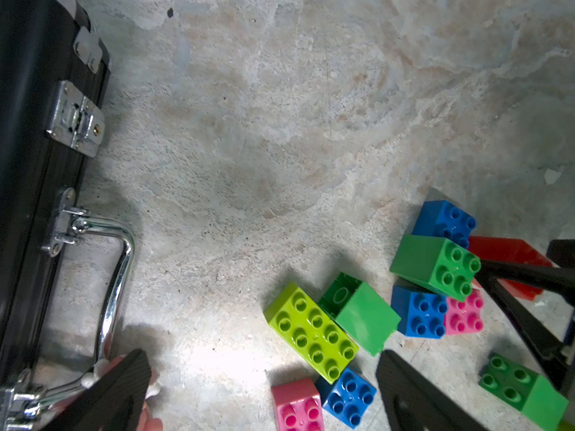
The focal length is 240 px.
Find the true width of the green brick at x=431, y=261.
3.4 cm

